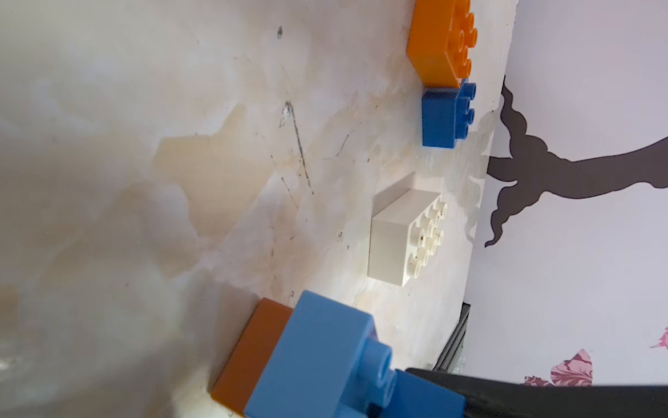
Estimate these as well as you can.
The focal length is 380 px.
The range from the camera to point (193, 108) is 83 millimetres.
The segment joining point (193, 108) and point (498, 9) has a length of 436 millimetres.
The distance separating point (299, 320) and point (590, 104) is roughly 629 millimetres.
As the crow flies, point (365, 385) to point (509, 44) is 567 millimetres.
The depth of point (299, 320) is 97 millimetres.
